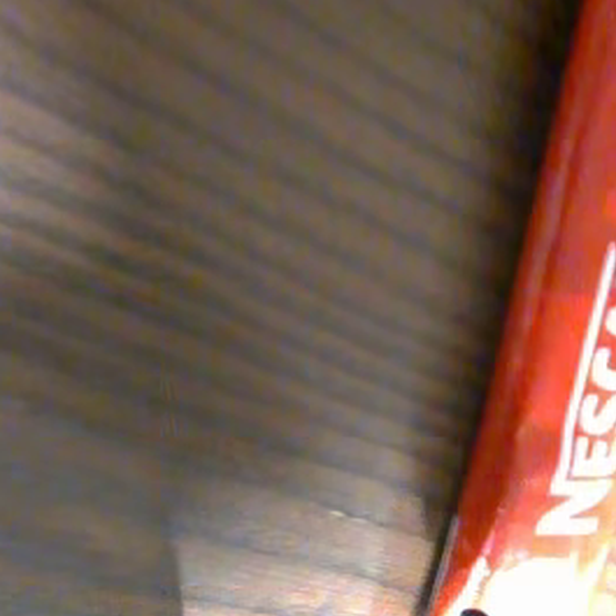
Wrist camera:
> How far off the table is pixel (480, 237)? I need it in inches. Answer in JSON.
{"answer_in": 0.0}
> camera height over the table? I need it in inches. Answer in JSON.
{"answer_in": 3.1}
